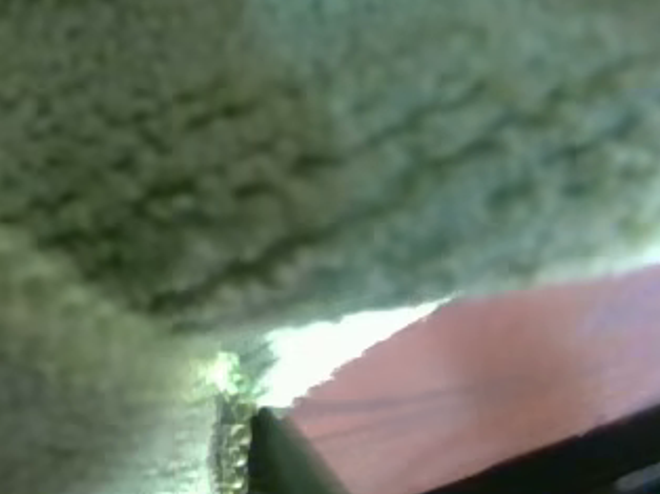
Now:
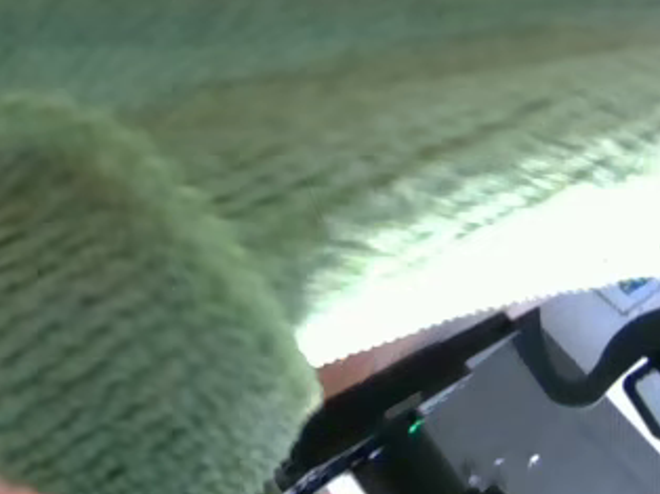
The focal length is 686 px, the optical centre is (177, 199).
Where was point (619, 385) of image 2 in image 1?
out of view
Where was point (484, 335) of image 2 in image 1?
out of view
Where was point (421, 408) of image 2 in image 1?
out of view
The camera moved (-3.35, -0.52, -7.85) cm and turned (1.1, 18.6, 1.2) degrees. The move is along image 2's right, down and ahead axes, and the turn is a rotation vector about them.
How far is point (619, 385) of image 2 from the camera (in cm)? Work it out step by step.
Same point in image 1: out of view, so can't triangulate
Depth ≈ 169.9 cm
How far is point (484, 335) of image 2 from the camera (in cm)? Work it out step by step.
Same point in image 1: out of view, so can't triangulate
Depth ≈ 55.0 cm
